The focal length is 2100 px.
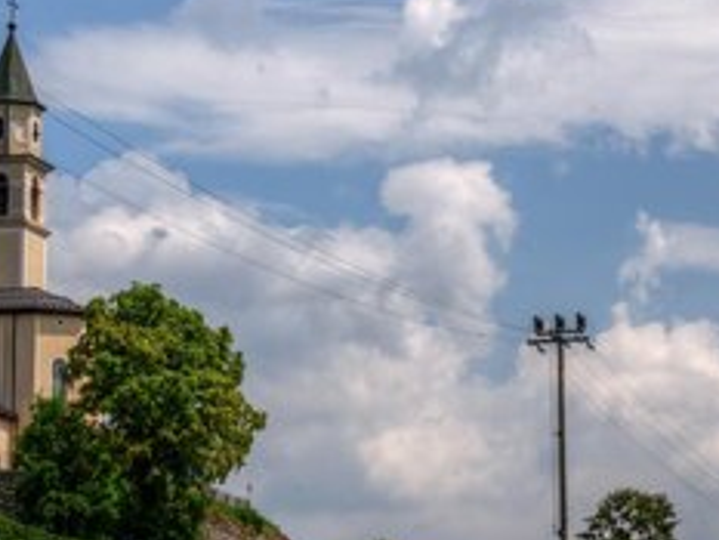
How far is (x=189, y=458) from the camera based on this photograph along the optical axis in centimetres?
6591

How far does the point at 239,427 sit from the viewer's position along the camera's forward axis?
67.0 metres

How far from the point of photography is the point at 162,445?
6584 cm

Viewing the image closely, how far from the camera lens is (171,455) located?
66.0m

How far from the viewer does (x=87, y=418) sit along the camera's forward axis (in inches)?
2667

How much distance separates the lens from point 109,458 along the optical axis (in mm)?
65862

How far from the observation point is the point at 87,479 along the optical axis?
67.1m

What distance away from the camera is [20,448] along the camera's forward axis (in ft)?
240

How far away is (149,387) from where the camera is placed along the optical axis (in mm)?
65814
